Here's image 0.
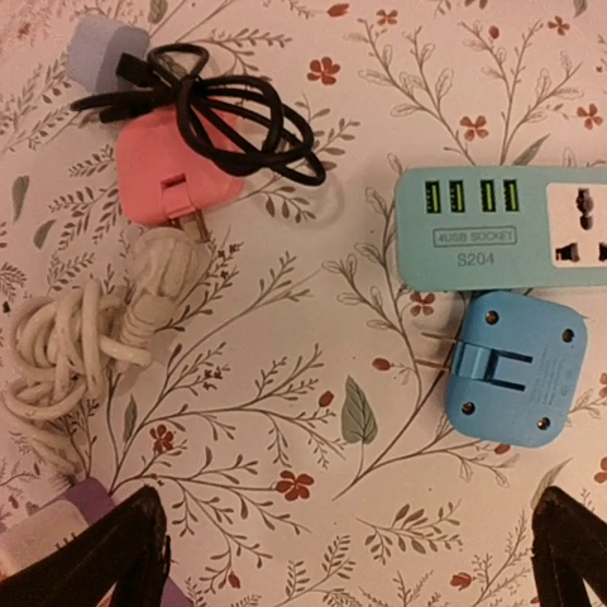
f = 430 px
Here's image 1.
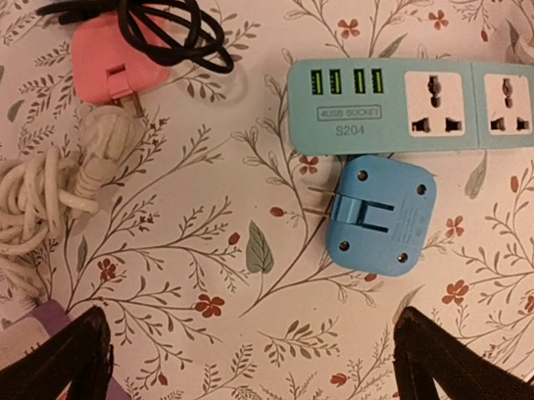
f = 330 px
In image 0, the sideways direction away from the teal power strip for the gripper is left.
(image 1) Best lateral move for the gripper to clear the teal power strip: left.
